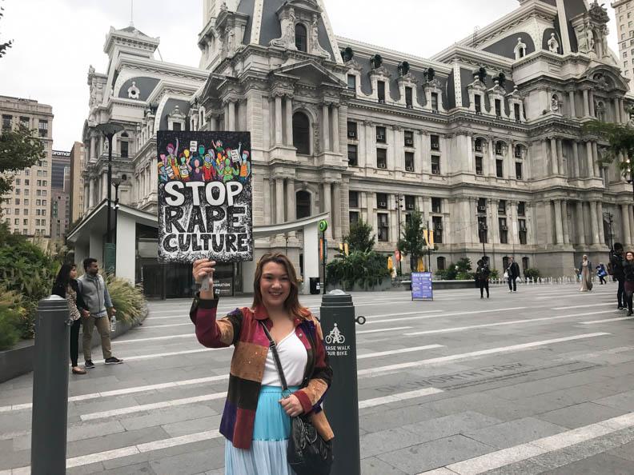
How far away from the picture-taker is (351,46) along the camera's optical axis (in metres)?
59.8

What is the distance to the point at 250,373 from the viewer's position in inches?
111

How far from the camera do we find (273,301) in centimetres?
300

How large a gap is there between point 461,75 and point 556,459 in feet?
219

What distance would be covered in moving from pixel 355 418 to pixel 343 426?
0.34 feet

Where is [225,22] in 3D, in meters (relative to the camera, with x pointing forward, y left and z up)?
(49.22, 9.18, 21.53)

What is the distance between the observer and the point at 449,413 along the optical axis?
606cm

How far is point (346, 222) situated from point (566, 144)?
3727cm

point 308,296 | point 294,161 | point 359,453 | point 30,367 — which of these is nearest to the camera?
point 359,453

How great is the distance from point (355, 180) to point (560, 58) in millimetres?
36116

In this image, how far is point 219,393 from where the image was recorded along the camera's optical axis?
730 centimetres

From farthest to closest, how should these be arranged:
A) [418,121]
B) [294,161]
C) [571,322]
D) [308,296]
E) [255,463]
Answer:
[418,121]
[294,161]
[308,296]
[571,322]
[255,463]

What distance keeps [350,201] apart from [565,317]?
4104 cm

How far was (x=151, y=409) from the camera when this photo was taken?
6.59 m

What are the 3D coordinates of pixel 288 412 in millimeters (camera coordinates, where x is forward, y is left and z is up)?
(2701, 156, -961)

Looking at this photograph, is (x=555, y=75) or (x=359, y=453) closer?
(x=359, y=453)

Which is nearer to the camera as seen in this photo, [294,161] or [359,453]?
[359,453]

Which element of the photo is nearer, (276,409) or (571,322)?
(276,409)

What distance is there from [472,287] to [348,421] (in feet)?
131

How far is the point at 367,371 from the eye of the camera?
8.42m

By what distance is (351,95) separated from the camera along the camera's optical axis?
2073 inches

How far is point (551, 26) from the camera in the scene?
7025cm

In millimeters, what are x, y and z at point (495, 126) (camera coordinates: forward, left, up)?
(64000, -23198, 14440)
